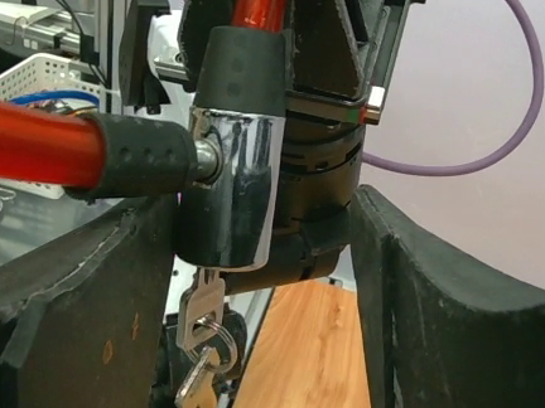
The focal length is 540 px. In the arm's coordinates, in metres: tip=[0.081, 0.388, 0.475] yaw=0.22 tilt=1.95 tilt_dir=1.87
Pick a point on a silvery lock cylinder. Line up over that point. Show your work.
Silvery lock cylinder: pixel (240, 100)
Where the gripper would land: (263, 190)
Offset right in the picture: about -0.010 m
Offset up in the picture: about -0.004 m
Picture right, in the arm's axes = (cos(yaw), sin(yaw)) = (cos(0.22), sin(0.22)) = (0.976, 0.218)
Picture up, in the arm's axes = (-sin(yaw), cos(yaw)) = (-0.218, 0.976)
Move = offset right * picture right + offset up * picture up = -0.010 * (0.976, 0.218) + (-0.004) * (-0.218, 0.976) = (-0.009, -0.006) m
Target = tip + move = (0.081, 0.388) + (-0.009, -0.006) = (0.072, 0.382) m
Length of the move = sqrt((-0.009)^2 + (-0.006)^2) = 0.011 m
Lined up to begin with (within 0.02 m)? 0.011 < 0.02, so yes
